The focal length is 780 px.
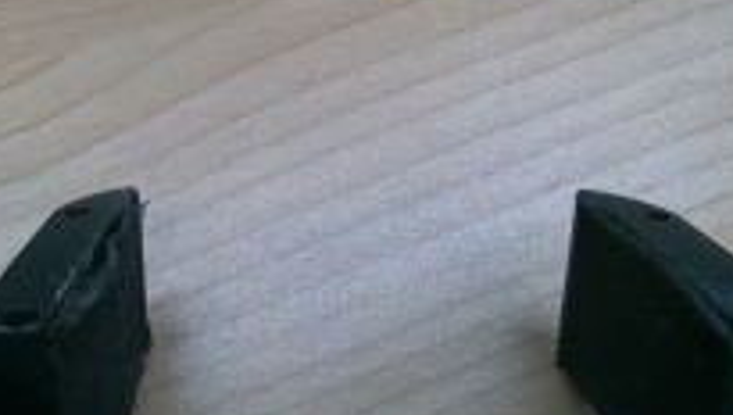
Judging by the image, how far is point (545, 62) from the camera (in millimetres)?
138

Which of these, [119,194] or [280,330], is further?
[280,330]

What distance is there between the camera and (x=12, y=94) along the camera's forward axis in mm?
125

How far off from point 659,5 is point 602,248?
8.0 centimetres

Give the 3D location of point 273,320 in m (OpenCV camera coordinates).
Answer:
(-0.013, 0.016, 0.110)

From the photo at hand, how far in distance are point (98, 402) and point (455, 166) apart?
0.070 m

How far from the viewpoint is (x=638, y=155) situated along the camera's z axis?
0.427ft

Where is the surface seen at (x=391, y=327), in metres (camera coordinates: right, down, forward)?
(0.003, 0.017, 0.111)

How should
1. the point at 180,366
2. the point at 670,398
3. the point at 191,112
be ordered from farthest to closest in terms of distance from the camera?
the point at 191,112 > the point at 180,366 > the point at 670,398

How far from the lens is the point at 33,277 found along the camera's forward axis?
72mm

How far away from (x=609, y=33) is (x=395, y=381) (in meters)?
0.076

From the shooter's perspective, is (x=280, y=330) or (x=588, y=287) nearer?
(x=588, y=287)

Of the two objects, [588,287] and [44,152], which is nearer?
[588,287]

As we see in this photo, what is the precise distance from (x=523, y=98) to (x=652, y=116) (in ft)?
0.069

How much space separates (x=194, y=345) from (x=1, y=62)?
0.063 meters

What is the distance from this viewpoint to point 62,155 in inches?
4.72

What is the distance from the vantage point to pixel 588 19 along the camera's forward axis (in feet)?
0.473

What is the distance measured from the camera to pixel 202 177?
120 mm

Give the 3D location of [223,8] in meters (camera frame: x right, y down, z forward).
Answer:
(-0.026, -0.036, 0.138)

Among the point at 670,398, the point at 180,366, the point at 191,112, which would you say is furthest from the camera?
the point at 191,112

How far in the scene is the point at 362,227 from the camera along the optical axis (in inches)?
4.66

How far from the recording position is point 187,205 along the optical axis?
117 millimetres

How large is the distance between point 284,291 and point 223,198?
1.8 cm
